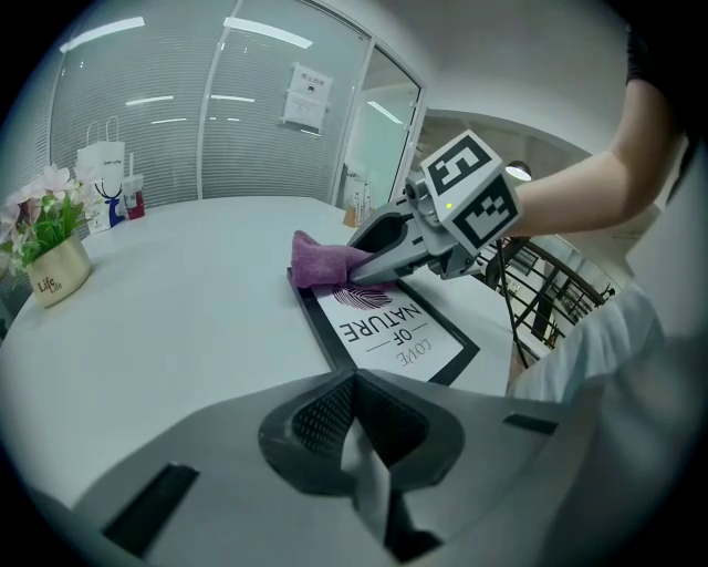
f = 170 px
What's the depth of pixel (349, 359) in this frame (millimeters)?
roughly 126 millimeters
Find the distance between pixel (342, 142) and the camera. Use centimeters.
roughly 121.8 centimeters
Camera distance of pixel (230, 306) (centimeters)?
roughly 14.8 centimeters
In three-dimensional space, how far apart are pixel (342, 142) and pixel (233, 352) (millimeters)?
roughly 1724 millimeters
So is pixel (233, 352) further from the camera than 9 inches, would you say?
no
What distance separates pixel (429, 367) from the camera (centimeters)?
roughly 13.5 centimeters
